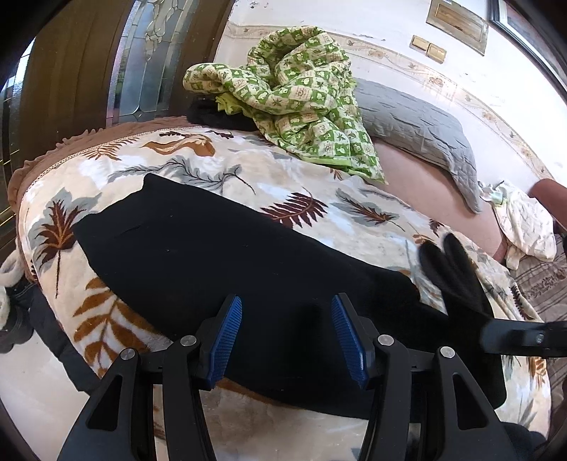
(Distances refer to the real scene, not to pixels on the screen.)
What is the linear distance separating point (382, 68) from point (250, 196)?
1.000 m

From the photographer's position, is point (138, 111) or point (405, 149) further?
point (138, 111)

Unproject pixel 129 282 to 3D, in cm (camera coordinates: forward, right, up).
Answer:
(13.4, -12.1, -3.1)

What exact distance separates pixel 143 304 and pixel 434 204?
85.0 centimetres

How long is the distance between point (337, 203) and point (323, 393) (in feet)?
1.089

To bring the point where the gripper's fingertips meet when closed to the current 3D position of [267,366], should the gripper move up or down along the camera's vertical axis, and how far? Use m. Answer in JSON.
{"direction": "down", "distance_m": 0.050}

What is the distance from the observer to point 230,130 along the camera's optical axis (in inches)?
24.73

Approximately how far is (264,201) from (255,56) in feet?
2.038

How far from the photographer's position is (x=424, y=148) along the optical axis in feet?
1.933

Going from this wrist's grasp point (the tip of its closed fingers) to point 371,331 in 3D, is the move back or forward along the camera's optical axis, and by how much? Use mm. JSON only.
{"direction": "back", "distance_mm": 48}

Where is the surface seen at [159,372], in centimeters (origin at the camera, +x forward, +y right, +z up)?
(5.8, -4.6, -4.7)

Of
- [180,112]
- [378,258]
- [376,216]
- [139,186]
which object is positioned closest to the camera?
[139,186]

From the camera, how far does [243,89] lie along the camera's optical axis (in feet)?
1.699

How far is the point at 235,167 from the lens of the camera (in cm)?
32.5

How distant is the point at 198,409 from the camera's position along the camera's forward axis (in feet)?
0.151

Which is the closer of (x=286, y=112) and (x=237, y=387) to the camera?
(x=237, y=387)

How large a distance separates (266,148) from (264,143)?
54 mm

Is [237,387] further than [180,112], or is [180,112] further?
[180,112]

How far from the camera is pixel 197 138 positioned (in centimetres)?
41.4

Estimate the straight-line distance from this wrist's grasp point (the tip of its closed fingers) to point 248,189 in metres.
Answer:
0.205

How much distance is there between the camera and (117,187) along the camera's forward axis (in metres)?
0.220

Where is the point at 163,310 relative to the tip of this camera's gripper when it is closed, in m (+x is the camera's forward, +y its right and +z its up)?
(0.002, -0.088, -0.014)

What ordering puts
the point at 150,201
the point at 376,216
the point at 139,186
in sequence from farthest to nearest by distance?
the point at 376,216 → the point at 139,186 → the point at 150,201

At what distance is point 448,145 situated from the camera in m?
0.548

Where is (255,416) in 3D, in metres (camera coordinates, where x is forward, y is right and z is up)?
(0.107, -0.021, -0.112)

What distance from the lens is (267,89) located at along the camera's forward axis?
55.2 centimetres

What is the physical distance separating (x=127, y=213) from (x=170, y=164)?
0.158 m
